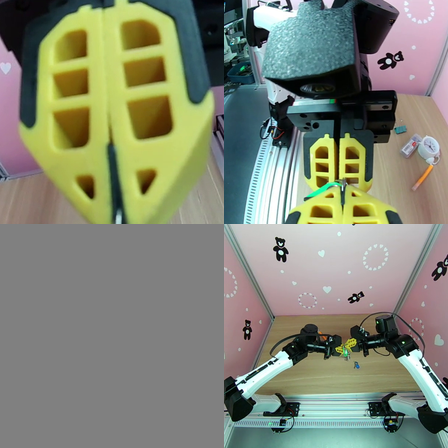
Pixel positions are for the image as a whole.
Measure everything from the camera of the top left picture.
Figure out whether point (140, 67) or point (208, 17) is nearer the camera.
point (140, 67)
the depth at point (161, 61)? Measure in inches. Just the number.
2.5
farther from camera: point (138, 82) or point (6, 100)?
point (6, 100)
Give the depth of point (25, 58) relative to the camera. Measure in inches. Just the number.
2.8
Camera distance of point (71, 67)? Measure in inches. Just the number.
2.6
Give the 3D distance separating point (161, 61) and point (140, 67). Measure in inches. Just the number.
0.2
